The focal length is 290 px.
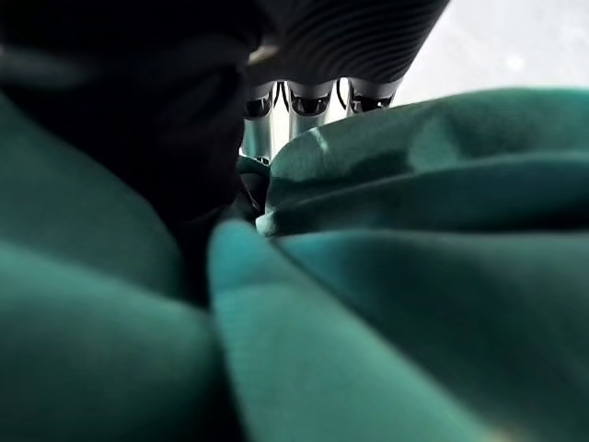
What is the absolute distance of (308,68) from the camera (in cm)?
8.4

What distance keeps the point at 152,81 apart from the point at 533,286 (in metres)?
0.089

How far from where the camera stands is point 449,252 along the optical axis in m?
0.069

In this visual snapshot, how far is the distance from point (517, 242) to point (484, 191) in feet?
0.075

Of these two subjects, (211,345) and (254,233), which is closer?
(211,345)

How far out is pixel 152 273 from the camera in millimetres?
70

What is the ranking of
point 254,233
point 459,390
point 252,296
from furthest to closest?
1. point 254,233
2. point 252,296
3. point 459,390

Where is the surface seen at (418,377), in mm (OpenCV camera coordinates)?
(22, 23, 47)

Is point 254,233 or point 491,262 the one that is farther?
point 254,233

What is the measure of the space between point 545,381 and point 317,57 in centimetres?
8.6

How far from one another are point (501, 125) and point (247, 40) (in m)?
0.074

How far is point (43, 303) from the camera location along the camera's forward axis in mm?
49

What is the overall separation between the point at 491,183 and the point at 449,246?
0.028 m

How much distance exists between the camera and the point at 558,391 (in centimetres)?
4.8

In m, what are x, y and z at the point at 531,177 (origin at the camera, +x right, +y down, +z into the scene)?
(0.069, -0.016, 0.079)

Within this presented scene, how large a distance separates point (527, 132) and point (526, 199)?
0.023 metres

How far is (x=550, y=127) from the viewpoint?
0.082 metres

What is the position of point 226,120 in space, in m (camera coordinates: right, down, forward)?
(-0.014, -0.030, 0.076)

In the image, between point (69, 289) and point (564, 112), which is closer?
point (69, 289)

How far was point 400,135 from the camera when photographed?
0.086m

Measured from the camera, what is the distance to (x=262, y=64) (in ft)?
0.254

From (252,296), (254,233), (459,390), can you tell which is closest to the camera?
(459,390)

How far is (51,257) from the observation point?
0.057 meters
